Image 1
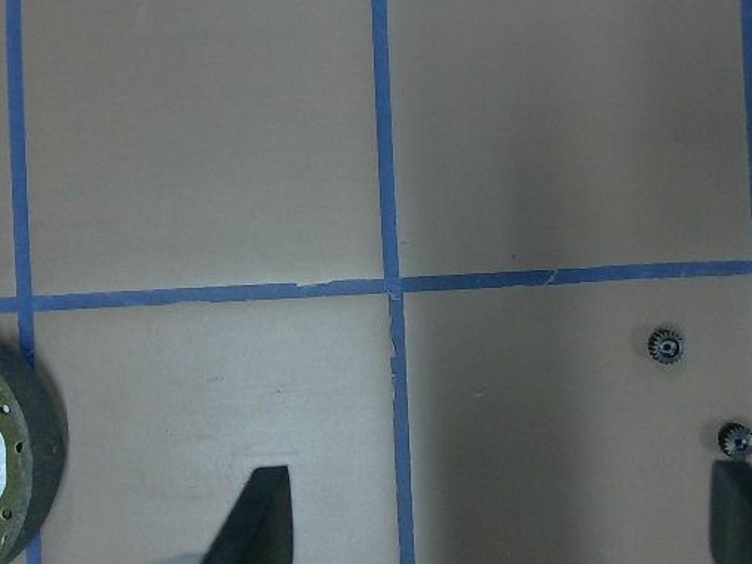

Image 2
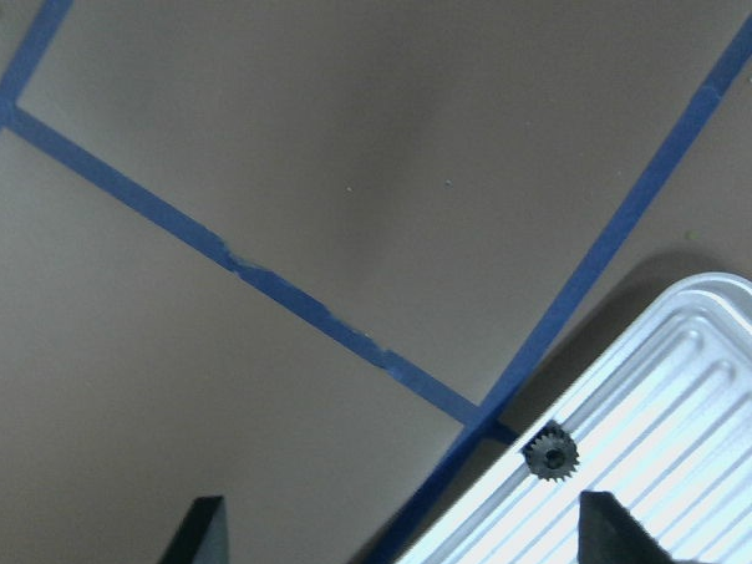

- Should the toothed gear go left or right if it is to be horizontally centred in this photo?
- left
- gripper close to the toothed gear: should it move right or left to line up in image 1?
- right
